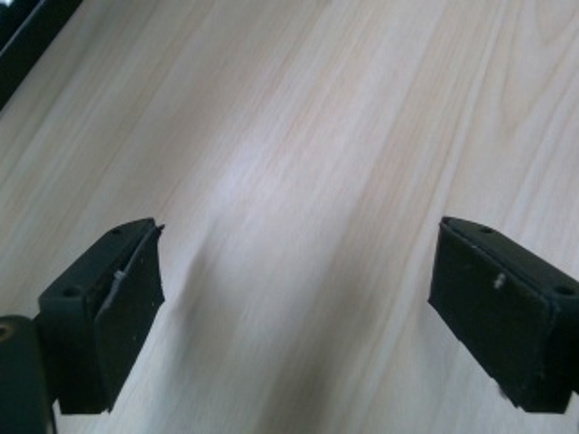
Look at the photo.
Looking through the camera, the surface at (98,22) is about 15 centimeters away.
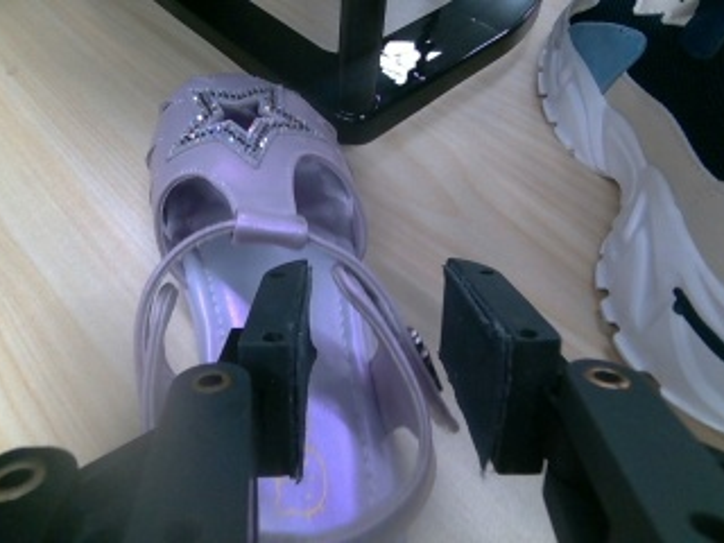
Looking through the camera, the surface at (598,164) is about 21 centimeters away.
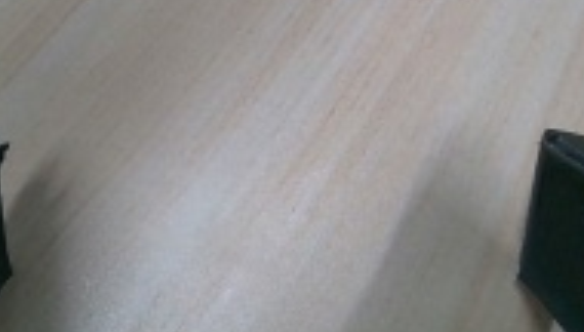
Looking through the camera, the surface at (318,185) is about 11 centimeters away.
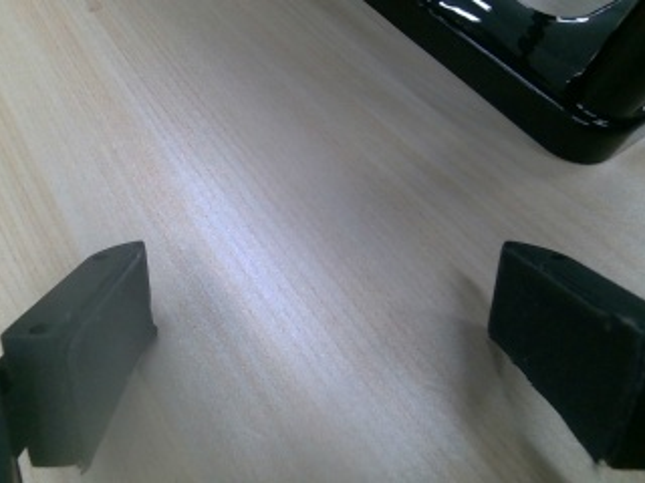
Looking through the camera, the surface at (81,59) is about 14 centimeters away.
